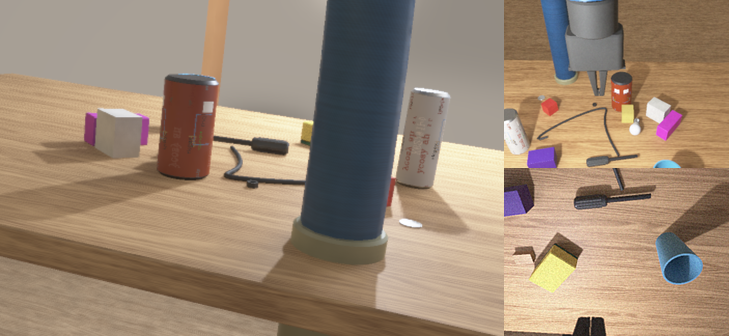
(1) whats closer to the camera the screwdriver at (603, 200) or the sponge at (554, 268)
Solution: The screwdriver is closer to the camera.
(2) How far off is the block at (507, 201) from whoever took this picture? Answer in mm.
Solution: Approximately 286 millimeters.
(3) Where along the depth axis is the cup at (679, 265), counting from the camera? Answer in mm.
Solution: 360 millimeters, roughly.
